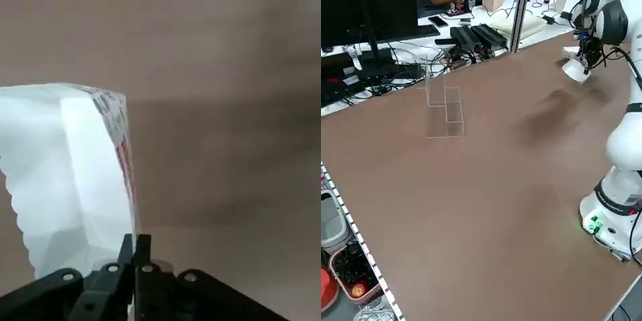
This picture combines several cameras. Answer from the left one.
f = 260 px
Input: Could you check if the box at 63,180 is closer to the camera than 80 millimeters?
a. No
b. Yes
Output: a. No
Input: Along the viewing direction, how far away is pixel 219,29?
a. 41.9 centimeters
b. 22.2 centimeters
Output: b. 22.2 centimeters
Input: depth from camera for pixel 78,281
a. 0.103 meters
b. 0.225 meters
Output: a. 0.103 meters
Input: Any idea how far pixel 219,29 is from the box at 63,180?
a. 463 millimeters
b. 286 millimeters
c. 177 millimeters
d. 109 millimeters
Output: c. 177 millimeters
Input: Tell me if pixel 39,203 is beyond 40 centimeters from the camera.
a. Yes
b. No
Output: b. No
